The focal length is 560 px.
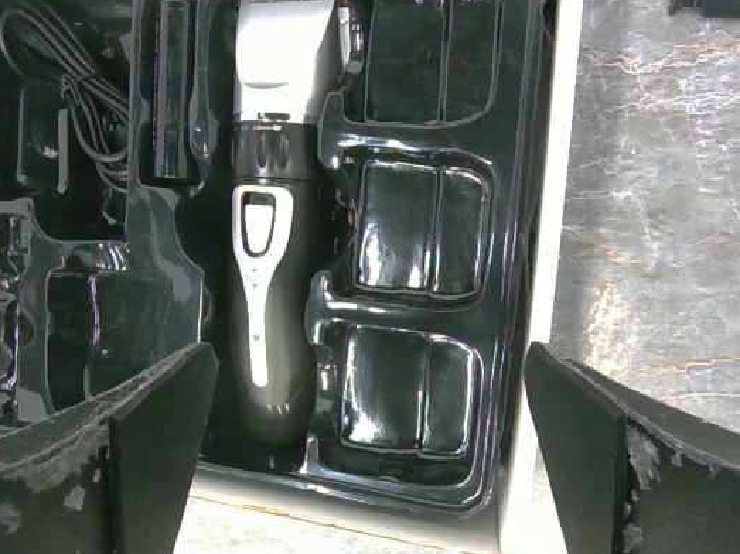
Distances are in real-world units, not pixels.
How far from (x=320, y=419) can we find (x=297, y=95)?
0.12m

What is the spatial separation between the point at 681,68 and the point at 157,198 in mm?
203

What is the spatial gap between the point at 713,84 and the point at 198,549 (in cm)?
30.8

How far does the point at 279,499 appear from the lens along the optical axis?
19.6 centimetres

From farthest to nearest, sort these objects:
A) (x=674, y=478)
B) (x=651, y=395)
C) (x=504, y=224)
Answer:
(x=651, y=395), (x=504, y=224), (x=674, y=478)

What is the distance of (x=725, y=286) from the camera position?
20.6 centimetres

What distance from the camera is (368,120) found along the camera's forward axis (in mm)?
191

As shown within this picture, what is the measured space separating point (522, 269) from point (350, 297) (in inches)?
2.33

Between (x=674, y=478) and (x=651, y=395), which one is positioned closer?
(x=674, y=478)

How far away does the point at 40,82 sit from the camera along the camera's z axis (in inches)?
10.17

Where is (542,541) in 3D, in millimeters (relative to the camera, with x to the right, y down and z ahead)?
(73, 113, 232)

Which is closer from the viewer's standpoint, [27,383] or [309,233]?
[309,233]

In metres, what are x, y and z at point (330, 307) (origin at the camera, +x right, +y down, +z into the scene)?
(-0.014, 0.011, 0.193)

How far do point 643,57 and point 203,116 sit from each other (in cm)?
16.7

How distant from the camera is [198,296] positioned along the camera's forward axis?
0.21 m

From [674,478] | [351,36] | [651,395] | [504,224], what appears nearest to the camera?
[674,478]

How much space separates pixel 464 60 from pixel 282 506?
16.7 cm

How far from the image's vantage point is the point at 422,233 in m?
0.19

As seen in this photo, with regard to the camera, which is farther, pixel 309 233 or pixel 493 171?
pixel 309 233

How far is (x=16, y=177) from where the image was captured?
0.27 metres

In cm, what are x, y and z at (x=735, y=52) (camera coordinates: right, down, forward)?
(13.4, -8.2, 19.9)

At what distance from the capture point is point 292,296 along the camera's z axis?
0.20 m

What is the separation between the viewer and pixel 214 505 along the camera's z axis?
273 mm
